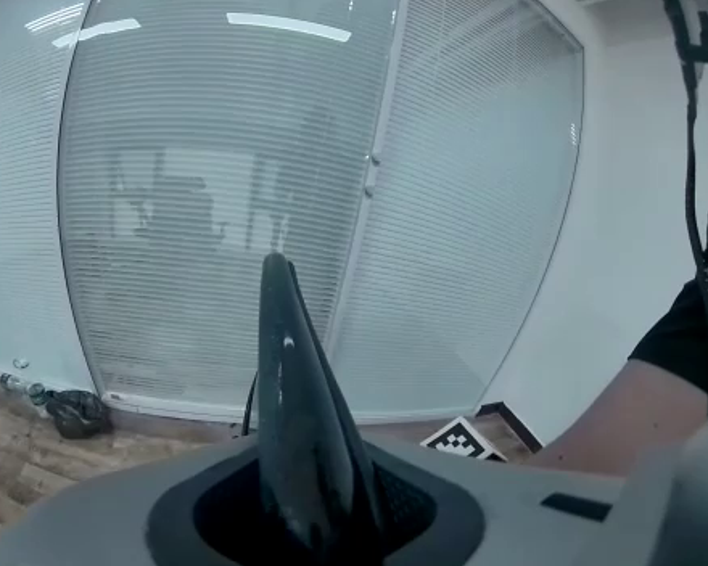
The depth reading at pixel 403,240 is 94 centimeters.
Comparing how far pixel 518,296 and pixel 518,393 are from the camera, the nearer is pixel 518,296.
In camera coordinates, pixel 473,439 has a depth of 25 centimeters.
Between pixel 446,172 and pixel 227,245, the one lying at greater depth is pixel 446,172.
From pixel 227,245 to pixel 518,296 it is 143 centimeters.
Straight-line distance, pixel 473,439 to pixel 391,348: 85 centimeters.
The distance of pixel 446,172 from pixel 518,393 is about 162 centimeters.
